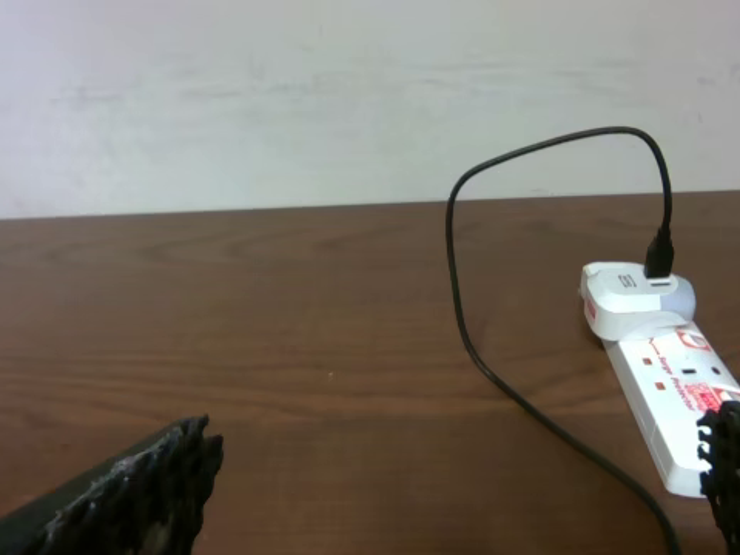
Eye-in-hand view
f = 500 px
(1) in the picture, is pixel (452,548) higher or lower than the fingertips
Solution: lower
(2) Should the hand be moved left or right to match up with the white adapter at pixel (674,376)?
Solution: right
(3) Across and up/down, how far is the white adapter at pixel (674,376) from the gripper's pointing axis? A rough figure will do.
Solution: right by 14 centimeters, down by 11 centimeters
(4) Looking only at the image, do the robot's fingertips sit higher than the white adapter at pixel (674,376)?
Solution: no
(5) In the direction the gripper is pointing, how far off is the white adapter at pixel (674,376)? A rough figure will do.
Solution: approx. 17 centimeters
